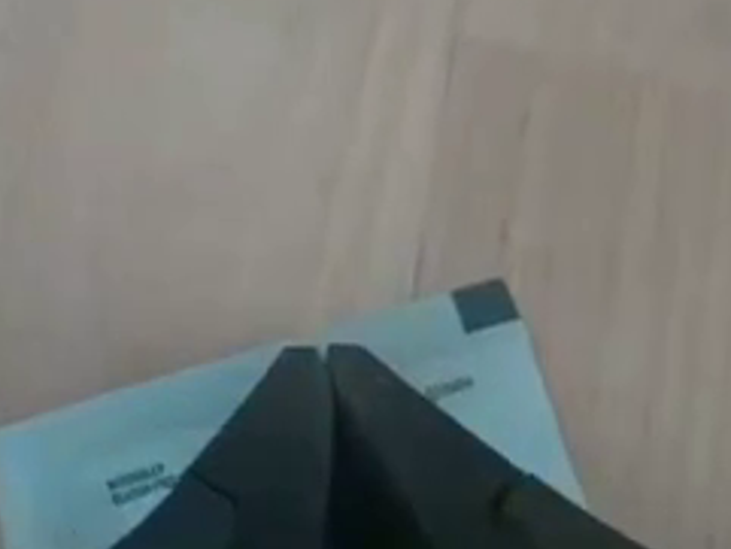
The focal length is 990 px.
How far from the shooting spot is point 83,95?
0.379 ft

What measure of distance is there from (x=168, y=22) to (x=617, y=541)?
0.262ft

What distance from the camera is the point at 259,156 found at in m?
0.117

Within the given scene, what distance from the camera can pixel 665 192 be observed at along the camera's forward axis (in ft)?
0.407

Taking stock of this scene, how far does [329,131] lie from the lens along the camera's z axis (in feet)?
0.391

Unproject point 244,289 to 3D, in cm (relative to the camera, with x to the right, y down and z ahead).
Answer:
(-1.4, 0.2, 11.4)

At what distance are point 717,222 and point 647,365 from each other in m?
0.019

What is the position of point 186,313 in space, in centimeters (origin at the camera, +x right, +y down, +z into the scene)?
(-2.1, 0.5, 11.3)

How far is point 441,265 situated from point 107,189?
4.0 centimetres

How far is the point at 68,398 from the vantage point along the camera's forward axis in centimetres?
10.9

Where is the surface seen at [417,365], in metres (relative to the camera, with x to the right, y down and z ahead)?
(0.005, 0.010, 0.115)

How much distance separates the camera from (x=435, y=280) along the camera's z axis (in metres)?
0.117

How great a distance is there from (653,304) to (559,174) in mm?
19

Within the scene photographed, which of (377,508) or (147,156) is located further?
(147,156)

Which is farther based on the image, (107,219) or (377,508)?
(107,219)

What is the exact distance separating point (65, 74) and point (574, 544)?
8.0cm

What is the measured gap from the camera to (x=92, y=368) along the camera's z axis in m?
0.110

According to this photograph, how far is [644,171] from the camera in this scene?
12.4 centimetres

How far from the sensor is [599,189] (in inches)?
4.84

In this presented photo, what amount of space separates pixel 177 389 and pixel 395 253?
0.098 ft
